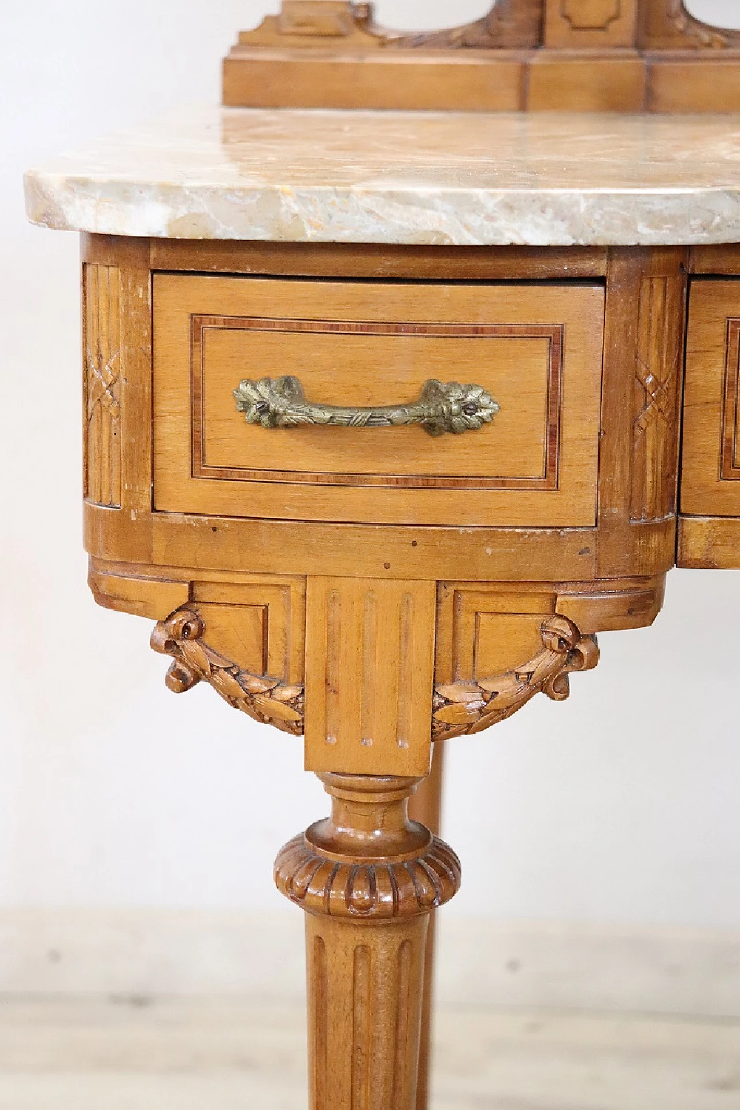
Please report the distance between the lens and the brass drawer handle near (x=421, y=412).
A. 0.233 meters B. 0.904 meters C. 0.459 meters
B.
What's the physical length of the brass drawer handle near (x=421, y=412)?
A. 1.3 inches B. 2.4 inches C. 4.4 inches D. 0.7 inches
C.
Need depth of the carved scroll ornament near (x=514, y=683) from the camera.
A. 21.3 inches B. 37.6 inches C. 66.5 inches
B.
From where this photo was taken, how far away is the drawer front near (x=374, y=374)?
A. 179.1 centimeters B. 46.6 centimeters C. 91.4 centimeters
C.
